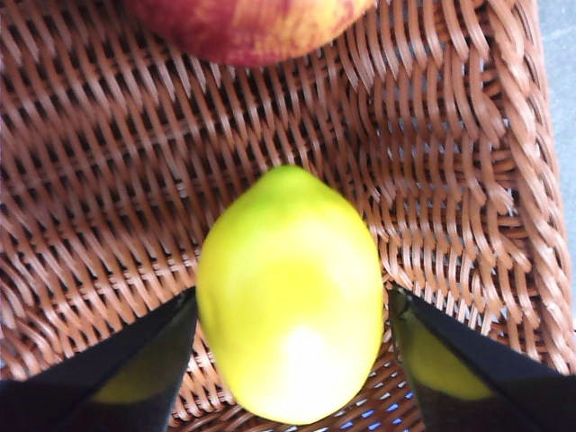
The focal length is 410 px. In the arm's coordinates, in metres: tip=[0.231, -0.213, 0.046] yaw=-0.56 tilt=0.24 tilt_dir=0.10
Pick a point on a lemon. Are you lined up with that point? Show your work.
Lemon: pixel (290, 298)
Spot straight below the gripper: (294, 299)
Error right in the picture ~ -0.005 m
Error up in the picture ~ 0.012 m
Picture right, in the arm's axes = (cos(yaw), sin(yaw)) = (cos(-0.56), sin(-0.56)) = (0.847, -0.531)
Picture up, in the arm's axes = (-sin(yaw), cos(yaw)) = (0.531, 0.847)
Move = error right * picture right + error up * picture up = -0.005 * (0.847, -0.531) + 0.012 * (0.531, 0.847) = (0.002, 0.013) m
Target = tip + move = (0.231, -0.213) + (0.002, 0.013) = (0.233, -0.200) m
Distance to move = sqrt(0.002**2 + 0.013**2) = 0.013 m
Lined up (within 0.02 m)? 0.013 < 0.02, so yes
